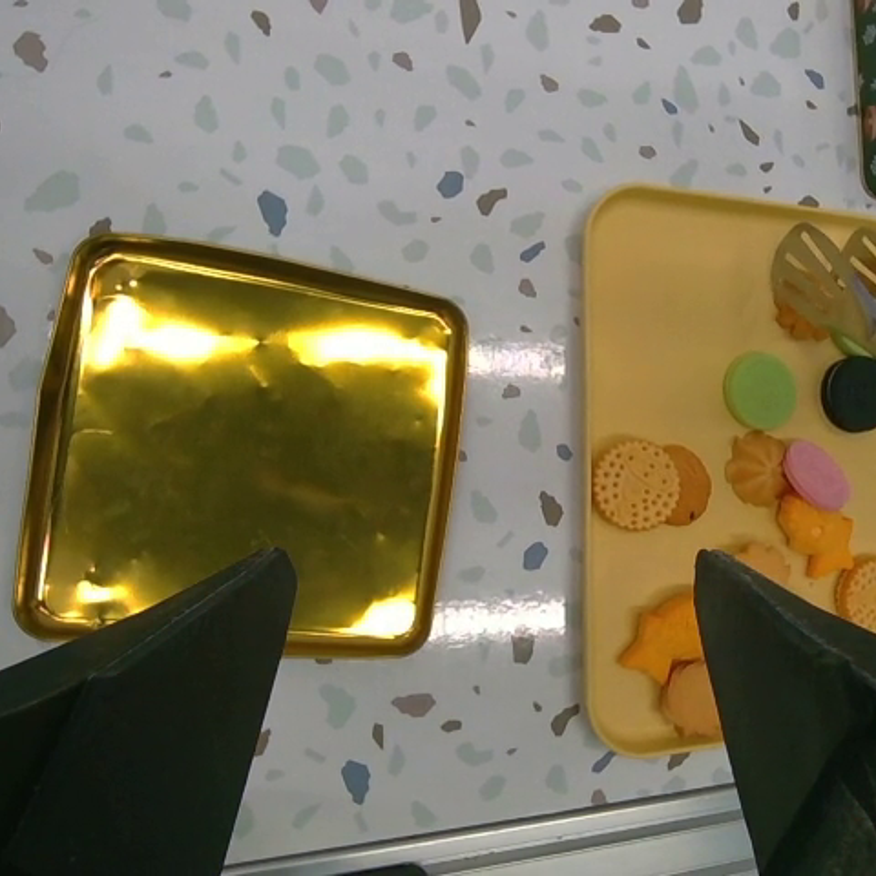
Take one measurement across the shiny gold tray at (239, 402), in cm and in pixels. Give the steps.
Real span ≈ 18.1 cm
Edge pixels: (36, 429), (450, 480)
Span in the image = √((450 − 36)² + (480 − 429)²) = 417 px
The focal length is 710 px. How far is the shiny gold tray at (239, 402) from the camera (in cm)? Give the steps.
Depth = focal length × real span ÷ span in the image = 710 × 18.1 ÷ 417 = 30.8 cm
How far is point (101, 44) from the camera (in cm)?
31.3
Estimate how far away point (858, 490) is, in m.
0.433
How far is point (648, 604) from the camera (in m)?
0.386
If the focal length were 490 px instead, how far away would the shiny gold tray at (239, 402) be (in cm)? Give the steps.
Depth = focal length × real span ÷ span in the image = 490 × 18.1 ÷ 417 = 21.3 cm
